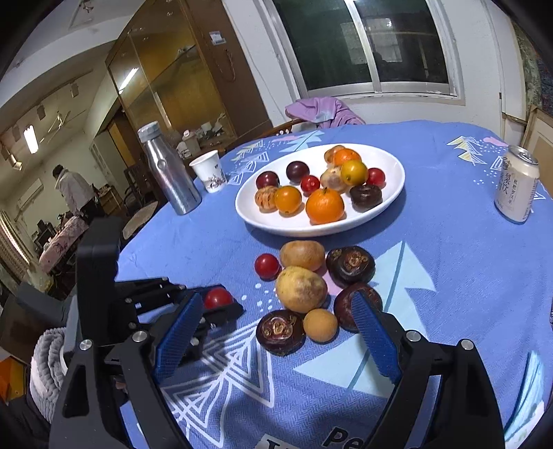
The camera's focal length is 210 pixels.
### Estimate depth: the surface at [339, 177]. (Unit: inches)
Maybe 11.0 inches.

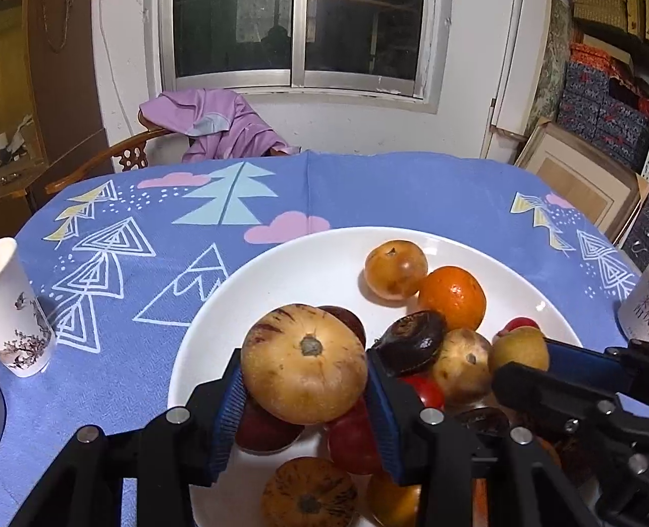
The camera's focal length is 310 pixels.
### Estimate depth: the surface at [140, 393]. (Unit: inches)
Maybe 5.9 inches.

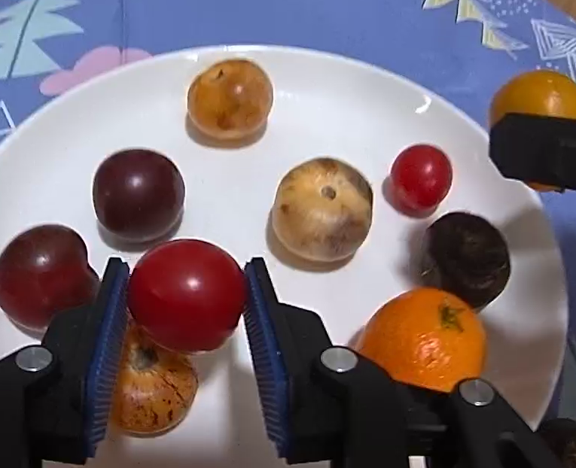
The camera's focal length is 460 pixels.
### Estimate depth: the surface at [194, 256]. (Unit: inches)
Maybe 4.4 inches.

